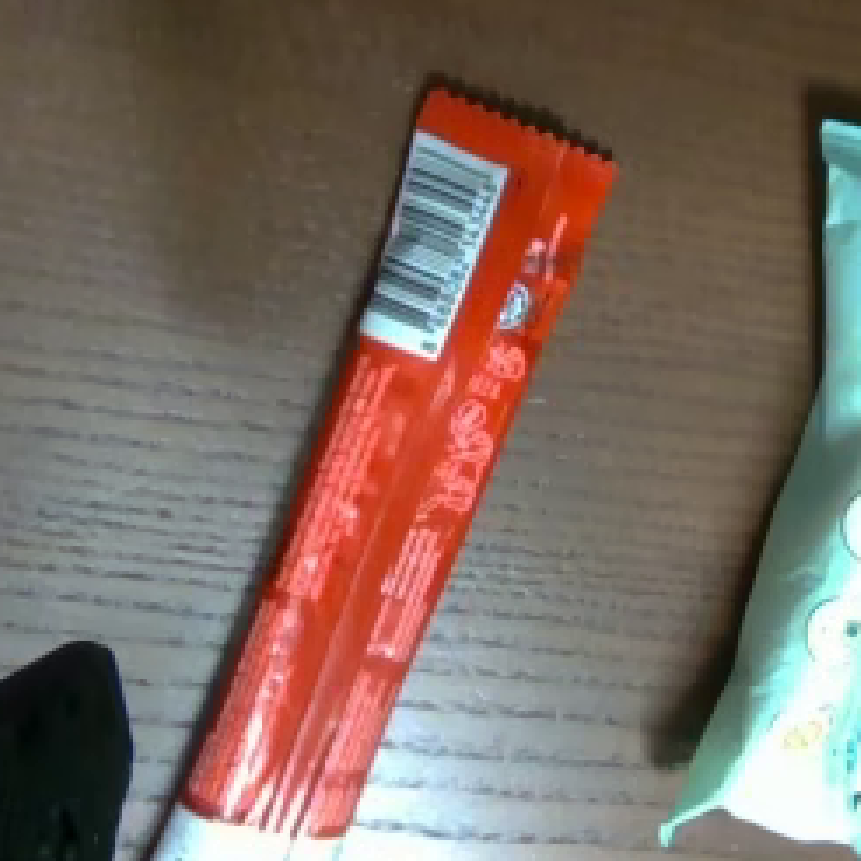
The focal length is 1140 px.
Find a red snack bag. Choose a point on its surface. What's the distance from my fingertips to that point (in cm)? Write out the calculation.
Where the fingertips would meet: pixel (581, 712), depth ≈ 9.5 cm
Red snack bag: pixel (502, 190), depth ≈ 18.2 cm
Forward = object depth - fingertip depth = 18.2 - 9.5 = 8.7 cm
Right of the fingertips ≈ -1.3 cm
Down from the fingertips ≈ -5.3 cm
Total distance = √(forward² + right² + down²) = √(8.7² + (-1.3)² + (-5.3)²) = 10.3 cm
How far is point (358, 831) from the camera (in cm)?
20.1
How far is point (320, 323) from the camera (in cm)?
18.5
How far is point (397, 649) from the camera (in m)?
0.191
